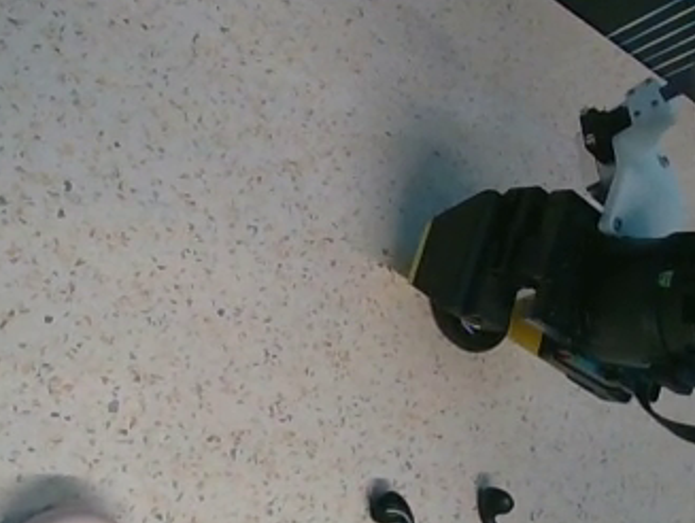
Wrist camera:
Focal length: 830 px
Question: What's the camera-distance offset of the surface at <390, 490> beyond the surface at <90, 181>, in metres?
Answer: About 0.065 m

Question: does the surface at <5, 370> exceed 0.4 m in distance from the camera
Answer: No

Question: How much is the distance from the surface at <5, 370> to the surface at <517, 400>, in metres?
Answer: About 0.287 m

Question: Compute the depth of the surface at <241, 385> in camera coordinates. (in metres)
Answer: About 0.340 m

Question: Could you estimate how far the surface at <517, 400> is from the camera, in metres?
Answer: About 0.467 m

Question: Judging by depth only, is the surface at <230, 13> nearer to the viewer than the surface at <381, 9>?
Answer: Yes

